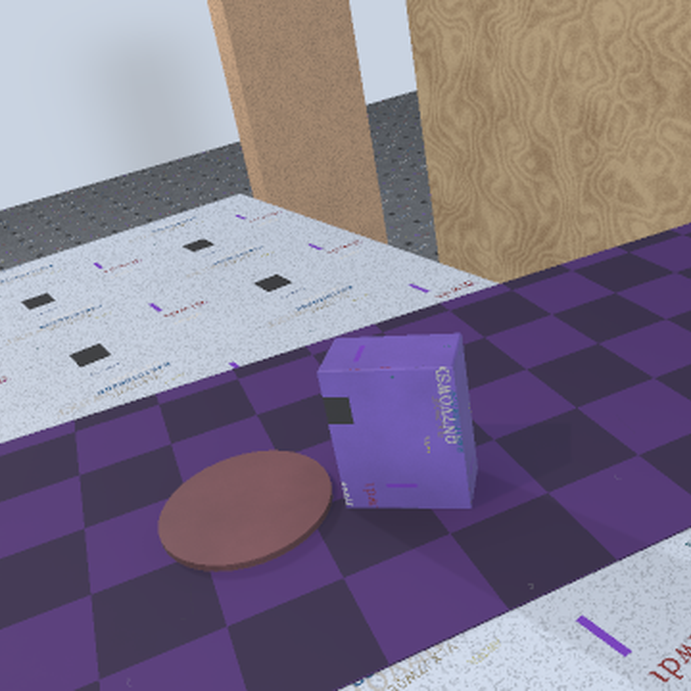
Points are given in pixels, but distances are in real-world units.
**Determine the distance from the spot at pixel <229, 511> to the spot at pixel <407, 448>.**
0.105 m

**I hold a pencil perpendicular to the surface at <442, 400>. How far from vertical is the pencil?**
90°

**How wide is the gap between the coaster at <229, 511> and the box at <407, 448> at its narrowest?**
0.009 m

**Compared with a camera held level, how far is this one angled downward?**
27°

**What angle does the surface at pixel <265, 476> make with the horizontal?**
0°

